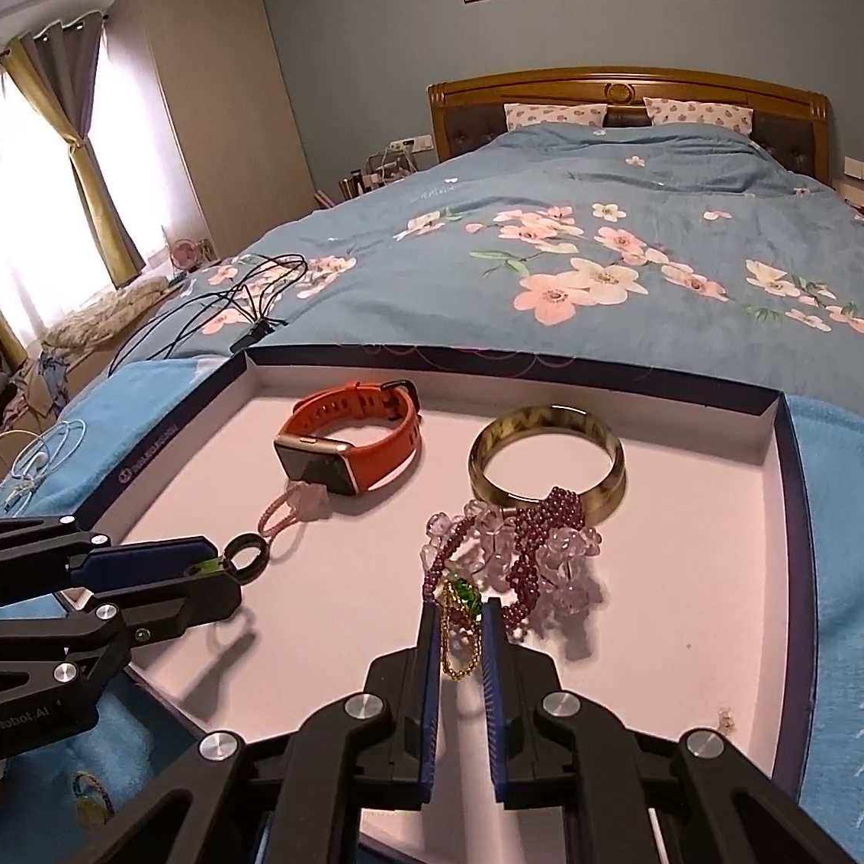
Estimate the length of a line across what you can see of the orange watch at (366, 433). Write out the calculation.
Actual size ~ 6.4 cm
Endpoints: (281, 461), (419, 417)
Size in pixels = sqrt((419 - 281)**2 + (461 - 417)**2) = 145 px
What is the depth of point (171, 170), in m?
1.589
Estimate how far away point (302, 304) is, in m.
0.679
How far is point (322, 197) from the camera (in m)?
2.308
